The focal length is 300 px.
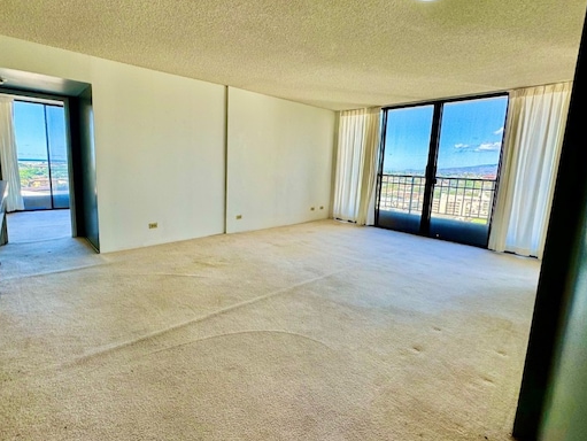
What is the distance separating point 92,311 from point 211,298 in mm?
922

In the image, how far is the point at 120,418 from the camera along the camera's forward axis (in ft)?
4.50

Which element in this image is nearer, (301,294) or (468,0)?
(468,0)

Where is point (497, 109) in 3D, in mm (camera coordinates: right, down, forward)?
(3029, -1673, 4790)

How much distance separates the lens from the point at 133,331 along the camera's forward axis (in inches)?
80.6

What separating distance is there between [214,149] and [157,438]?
3.85m

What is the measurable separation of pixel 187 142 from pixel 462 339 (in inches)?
150

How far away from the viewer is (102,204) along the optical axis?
3.50m

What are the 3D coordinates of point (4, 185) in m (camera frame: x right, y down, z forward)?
(-2.07, -0.25, 1.97)

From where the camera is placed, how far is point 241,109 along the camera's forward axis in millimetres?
4753

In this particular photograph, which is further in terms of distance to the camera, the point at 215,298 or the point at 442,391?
the point at 215,298

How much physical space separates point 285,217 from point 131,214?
9.40ft

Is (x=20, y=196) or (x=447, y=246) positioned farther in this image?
(x=20, y=196)

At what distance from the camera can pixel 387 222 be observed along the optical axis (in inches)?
243

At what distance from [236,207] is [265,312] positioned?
283cm

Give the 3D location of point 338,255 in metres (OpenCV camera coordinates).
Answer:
(0.57, 0.46, 4.11)

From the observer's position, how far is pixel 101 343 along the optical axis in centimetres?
188

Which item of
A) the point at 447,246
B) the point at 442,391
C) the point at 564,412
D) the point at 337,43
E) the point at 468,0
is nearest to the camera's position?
the point at 564,412

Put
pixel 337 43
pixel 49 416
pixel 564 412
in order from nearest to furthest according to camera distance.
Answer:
pixel 564 412 < pixel 49 416 < pixel 337 43

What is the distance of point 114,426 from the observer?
4.37 ft

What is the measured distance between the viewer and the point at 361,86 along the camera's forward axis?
4.35 m

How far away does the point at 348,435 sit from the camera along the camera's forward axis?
1.42 metres

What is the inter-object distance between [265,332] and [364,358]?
26.3 inches
